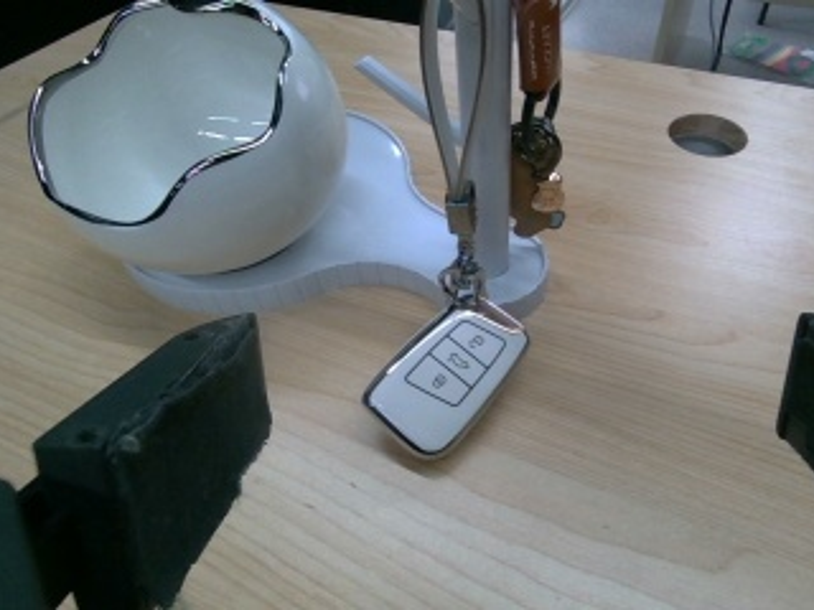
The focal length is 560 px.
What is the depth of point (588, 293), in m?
0.272
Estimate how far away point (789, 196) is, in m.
0.313
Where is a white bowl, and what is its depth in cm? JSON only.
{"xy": [186, 128], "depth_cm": 29.0}
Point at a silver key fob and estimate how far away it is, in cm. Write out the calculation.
Pixel: (431, 392)
Opposite edges: (394, 430), (509, 315)
Size in pixels = √((509 - 394)² + (430 - 315)²) = 163 px
Physical size ≈ 6.6 cm
Distance = focal length × physical size / size in pixels = 560 × 6.6 / 163 = 22.7 cm
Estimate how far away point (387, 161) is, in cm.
32.7
